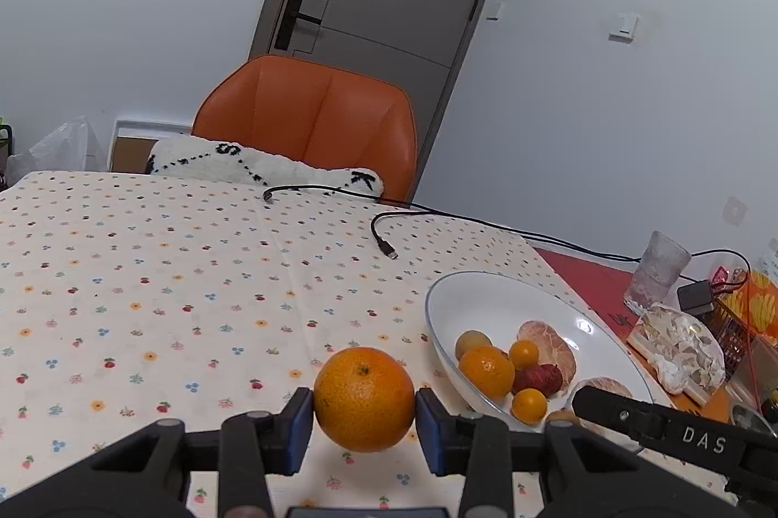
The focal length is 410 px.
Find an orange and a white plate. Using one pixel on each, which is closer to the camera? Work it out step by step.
Orange: at (363, 390), depth ~ 14.0 cm
White plate: at (491, 303), depth ~ 34.7 cm
Depths: 14.0 < 34.7
Closer to the camera: orange
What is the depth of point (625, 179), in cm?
88.4
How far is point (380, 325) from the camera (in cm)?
31.0
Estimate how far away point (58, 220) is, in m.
0.290
